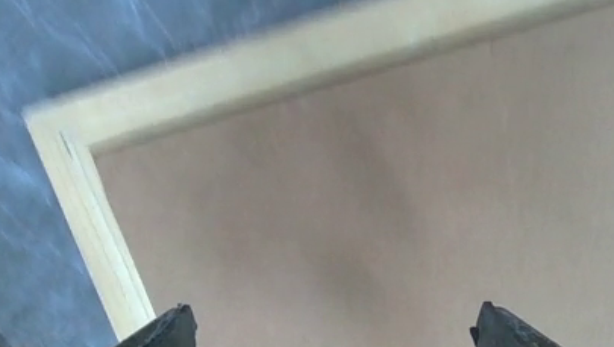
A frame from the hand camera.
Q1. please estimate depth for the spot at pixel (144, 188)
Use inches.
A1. 7.6

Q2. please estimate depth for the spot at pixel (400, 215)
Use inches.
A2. 7.3

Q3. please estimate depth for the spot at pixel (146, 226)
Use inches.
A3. 7.7

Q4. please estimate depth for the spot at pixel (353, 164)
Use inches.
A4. 7.3

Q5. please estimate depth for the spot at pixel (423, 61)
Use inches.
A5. 7.0

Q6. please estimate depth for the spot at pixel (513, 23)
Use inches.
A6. 6.8

